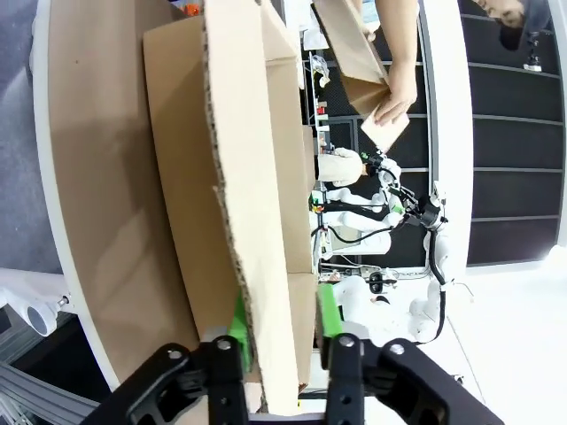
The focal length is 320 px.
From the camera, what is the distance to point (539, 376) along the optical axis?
8.307 feet

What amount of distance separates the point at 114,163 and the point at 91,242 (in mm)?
57

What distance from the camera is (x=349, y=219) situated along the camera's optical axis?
2408mm

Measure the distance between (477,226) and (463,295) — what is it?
1221 mm

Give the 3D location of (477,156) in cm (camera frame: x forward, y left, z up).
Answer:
(450.3, -316.8, 99.5)

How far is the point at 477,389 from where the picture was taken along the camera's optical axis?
273.6 cm

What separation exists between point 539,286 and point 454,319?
2.02 m

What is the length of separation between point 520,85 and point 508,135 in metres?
0.93

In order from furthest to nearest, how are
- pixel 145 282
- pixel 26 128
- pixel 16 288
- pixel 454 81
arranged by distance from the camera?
1. pixel 454 81
2. pixel 26 128
3. pixel 16 288
4. pixel 145 282

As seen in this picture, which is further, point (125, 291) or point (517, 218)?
point (517, 218)

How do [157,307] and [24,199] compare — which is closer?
[157,307]

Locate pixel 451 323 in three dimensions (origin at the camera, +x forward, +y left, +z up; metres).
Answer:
(3.968, -2.390, -1.509)

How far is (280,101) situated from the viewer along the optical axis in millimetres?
492

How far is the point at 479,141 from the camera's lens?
174.16 inches

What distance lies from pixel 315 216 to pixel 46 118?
233.4 cm

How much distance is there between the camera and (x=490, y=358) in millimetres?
3130

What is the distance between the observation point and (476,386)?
278.3 centimetres

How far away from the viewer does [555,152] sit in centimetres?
426.3

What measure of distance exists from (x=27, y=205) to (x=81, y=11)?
3.555 feet

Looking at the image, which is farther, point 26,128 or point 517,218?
point 517,218

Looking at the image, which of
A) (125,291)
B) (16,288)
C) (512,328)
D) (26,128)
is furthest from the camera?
(512,328)

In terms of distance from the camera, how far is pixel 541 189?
14.771 ft

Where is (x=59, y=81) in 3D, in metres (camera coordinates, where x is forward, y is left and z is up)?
(0.139, 0.127, 0.078)
